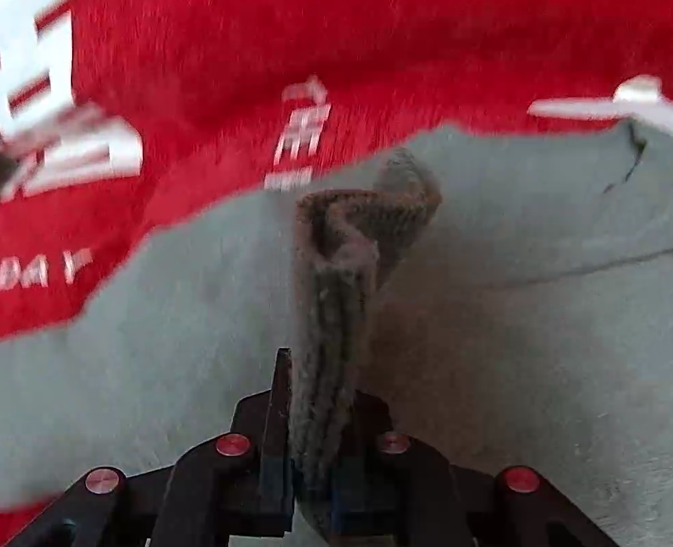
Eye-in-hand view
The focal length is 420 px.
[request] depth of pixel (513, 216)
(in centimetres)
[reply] 18.5 cm
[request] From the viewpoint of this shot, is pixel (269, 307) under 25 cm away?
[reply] Yes
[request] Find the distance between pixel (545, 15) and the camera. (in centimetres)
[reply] 18.3 cm
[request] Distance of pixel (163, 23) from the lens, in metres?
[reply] 0.231 m
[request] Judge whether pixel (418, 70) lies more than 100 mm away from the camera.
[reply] Yes
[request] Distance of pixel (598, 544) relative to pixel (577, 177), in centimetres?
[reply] 18.5 cm
